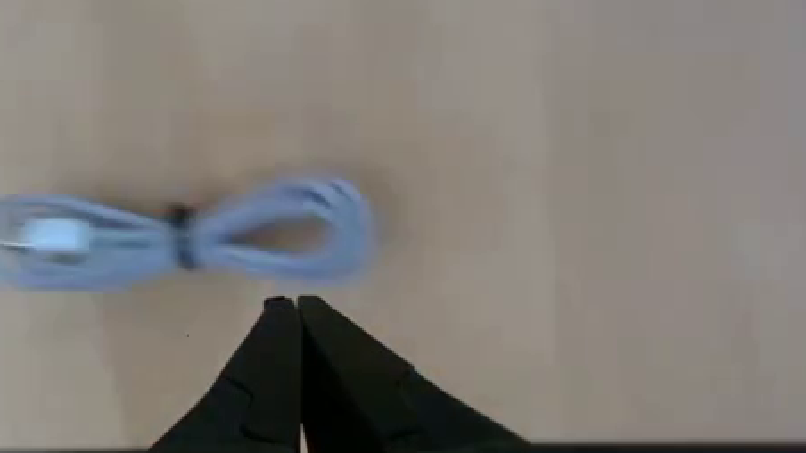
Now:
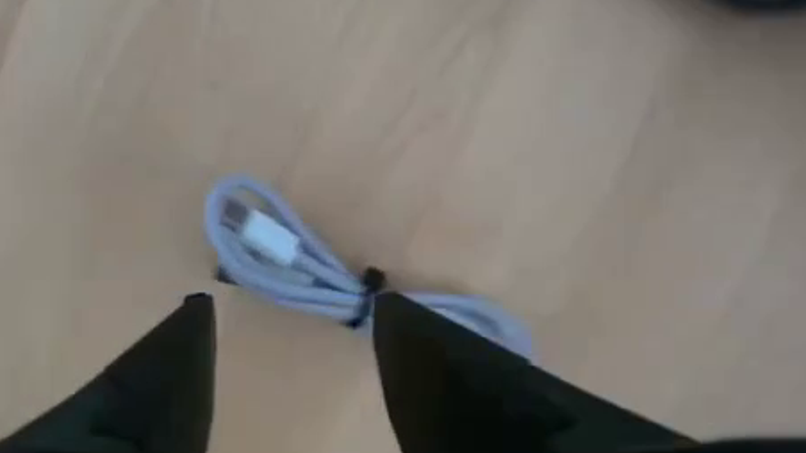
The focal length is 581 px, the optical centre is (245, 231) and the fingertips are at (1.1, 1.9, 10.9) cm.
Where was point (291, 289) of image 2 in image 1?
[108, 267]
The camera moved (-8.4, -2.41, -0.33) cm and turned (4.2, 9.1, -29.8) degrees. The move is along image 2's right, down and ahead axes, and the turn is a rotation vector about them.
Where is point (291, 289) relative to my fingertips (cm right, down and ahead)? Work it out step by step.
In image 1: (108, 267)
Lens distortion: small
With the camera's turn undone = (108, 267) rotated by (-4.2, -9.1, 29.8) degrees = (-1, 210)
Parallax in x = -1 − 291 = -292 px
Pixels from centre = -1 − 245 = -246 px
Depth = (focal length × move right − pixels from centre × move ahead) / parallax = (581 × (-8.4) − (-246) × (-0.33)) / (-292) = (-4880.4 − 81.18) / (-292) = -4961.58 / (-292) = 17.0 cm
Right of the camera = (x − centre x) × depth / focal length = (291 − 245) × 17.0 / 581 = 1.3 cm
Down from the camera = (y − centre y) × depth / focal length = (289 − 231) × 17.0 / 581 = 1.7 cm
From the fingertips = (right, down, depth) − fingertips = (1.3, 1.7, 17.0) − (1.1, 1.9, 10.9) = (0.2, -0.2, 6.1) cm
If I closed now, would that point be between the fingertips? no
